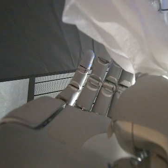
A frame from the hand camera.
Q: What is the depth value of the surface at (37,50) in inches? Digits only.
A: 27.6
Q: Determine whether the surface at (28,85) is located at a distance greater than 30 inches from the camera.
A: Yes.
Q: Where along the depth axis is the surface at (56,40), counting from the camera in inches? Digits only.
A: 25.5
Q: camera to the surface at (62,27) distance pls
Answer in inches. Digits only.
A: 23.3
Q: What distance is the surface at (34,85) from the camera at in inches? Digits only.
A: 67.5
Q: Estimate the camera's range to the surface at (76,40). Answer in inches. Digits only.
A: 25.5
